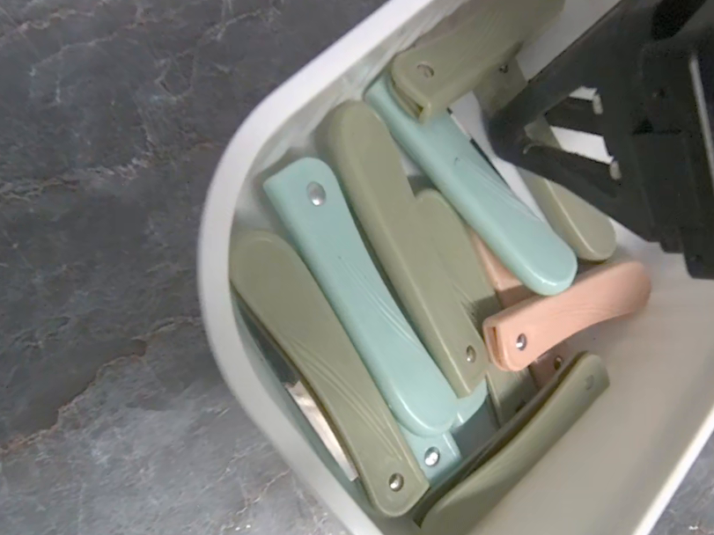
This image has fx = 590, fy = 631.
Query: Between the surface at (98,196) and the surface at (637,312), how much farther out is the latter?
Result: 7.2 centimetres
Query: What depth does the camera see the surface at (356,518) at?
Result: 13.4 centimetres
Query: Quick one: the surface at (223,475) or the surface at (528,443), which is farther out from the camera?
Result: the surface at (528,443)
Query: What's the distance to the surface at (249,246) from the camera position?
Result: 17.6 centimetres
Query: 40 centimetres — is the surface at (120,350) closer than that to the camera?
Result: yes
